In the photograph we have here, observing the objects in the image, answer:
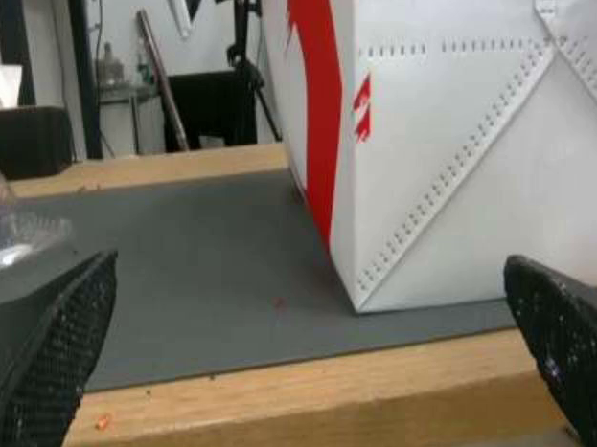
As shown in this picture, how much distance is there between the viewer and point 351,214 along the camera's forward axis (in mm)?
234

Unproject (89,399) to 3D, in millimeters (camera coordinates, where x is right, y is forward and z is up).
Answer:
(-91, 195, -58)

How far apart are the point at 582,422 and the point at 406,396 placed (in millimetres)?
93

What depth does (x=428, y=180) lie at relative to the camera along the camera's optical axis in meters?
0.228

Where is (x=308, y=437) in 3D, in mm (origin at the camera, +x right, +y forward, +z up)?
(4, 182, -64)

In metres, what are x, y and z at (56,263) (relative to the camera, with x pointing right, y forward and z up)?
(-0.188, 0.349, -0.024)

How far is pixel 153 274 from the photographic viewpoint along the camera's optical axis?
0.315m

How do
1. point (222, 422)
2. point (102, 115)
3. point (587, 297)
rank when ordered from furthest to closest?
point (102, 115)
point (222, 422)
point (587, 297)

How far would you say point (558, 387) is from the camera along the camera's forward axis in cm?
10.3

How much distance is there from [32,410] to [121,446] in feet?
0.350

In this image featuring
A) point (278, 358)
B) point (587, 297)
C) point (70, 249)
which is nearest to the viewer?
point (587, 297)

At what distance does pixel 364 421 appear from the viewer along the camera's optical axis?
18.4 cm

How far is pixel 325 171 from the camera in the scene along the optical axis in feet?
0.884

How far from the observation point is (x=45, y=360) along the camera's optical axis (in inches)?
3.22

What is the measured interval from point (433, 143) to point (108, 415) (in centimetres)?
17.2

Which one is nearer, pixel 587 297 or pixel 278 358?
pixel 587 297

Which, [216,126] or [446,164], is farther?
[216,126]

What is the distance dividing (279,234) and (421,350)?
0.177 m

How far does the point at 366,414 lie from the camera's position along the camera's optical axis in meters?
0.183

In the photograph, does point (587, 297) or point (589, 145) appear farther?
point (589, 145)

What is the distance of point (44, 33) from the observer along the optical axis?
1061mm

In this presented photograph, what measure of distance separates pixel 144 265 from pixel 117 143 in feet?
5.463

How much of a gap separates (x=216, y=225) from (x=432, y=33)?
0.787 feet
